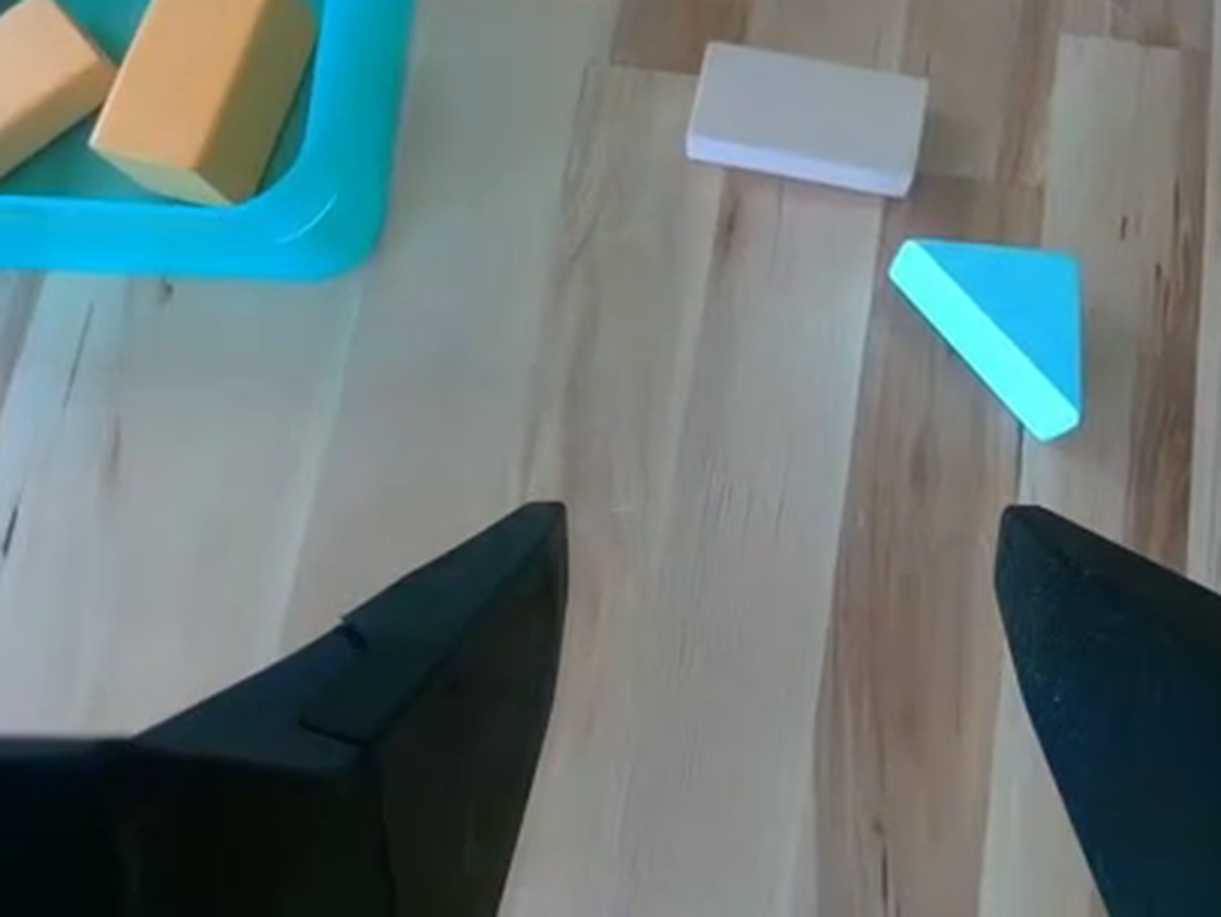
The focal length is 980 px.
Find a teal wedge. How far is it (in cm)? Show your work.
Location: (1002, 332)
Endpoints: (963, 358), (1072, 259)
Apparent span = sqrt((1072 - 963)^2 + (358 - 259)^2) = 147 px
Actual span ≈ 3.6 cm
Depth = focal length * actual span / apparent span = 980 * 3.6 / 147 = 24.0 cm
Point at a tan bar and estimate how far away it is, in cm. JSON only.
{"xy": [187, 76], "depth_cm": 24.1}
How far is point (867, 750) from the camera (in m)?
0.24
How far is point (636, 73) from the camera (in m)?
0.28
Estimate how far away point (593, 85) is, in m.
0.27
